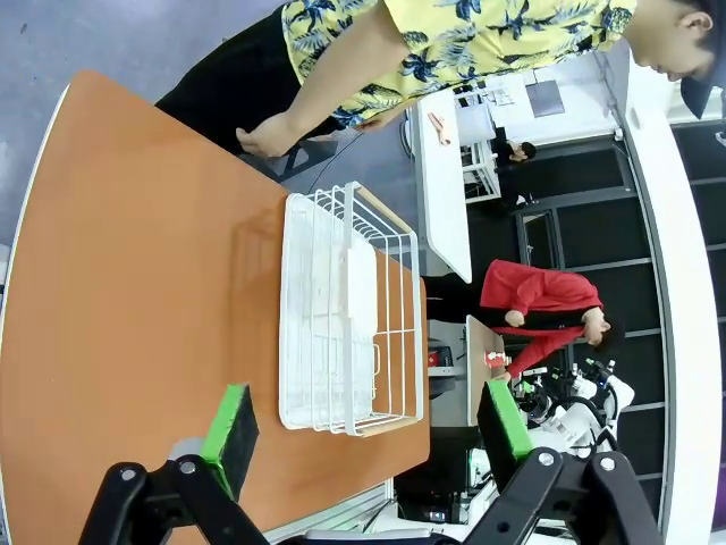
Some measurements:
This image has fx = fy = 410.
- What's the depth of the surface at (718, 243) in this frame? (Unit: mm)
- 3707mm.
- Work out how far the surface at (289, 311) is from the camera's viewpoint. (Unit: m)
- 0.689m.
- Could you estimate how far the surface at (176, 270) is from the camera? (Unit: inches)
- 19.7in.
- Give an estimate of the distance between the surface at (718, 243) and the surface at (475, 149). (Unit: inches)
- 133.3in.
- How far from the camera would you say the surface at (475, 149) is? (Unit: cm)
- 393.0cm.
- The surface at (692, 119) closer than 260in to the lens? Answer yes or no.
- Yes.
